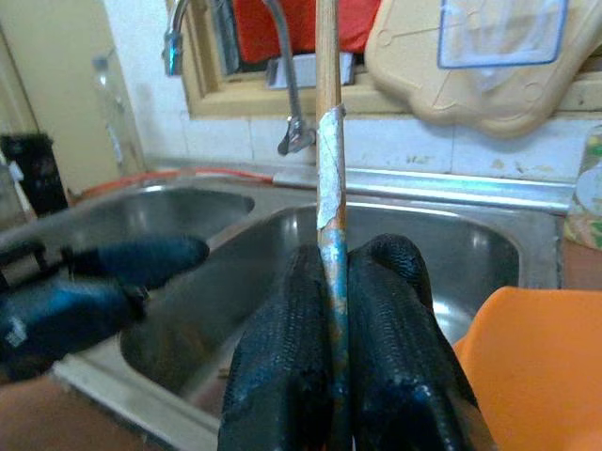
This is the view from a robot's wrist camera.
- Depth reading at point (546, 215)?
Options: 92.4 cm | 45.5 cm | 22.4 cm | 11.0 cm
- 45.5 cm
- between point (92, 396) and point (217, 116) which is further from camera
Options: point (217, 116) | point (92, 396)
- point (217, 116)
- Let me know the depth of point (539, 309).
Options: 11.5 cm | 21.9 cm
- 21.9 cm
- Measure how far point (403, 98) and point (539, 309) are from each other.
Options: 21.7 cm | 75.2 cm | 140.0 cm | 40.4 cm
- 40.4 cm
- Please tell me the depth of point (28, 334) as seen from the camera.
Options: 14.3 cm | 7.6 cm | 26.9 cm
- 14.3 cm
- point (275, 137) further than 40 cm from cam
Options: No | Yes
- Yes
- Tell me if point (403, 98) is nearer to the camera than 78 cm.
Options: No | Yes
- Yes
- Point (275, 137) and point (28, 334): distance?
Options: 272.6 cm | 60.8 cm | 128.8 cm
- 60.8 cm
